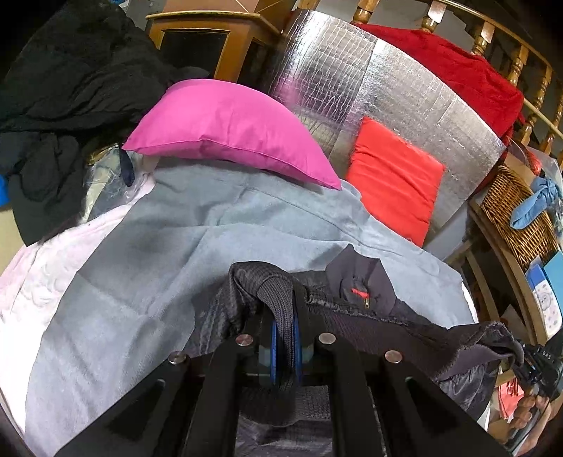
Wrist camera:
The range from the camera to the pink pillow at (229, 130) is 11.7in.
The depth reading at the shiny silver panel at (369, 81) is 22.3in.
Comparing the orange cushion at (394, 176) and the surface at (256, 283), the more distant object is the orange cushion at (394, 176).
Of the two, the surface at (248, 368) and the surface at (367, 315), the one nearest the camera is the surface at (248, 368).
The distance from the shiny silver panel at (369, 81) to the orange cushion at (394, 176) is 14.3in.
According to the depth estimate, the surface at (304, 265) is 15.5in from the camera.
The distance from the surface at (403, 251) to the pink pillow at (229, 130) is 21.3in.
